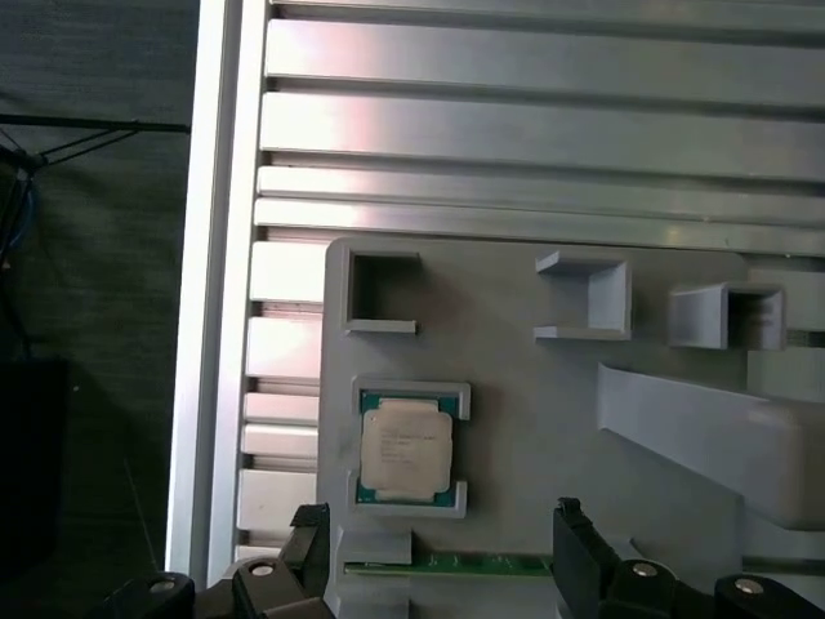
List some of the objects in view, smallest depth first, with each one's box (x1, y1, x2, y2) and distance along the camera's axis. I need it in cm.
1. green memory module: [344, 552, 552, 578]; 24.1 cm
2. computer processor chip: [360, 398, 452, 502]; 24.4 cm

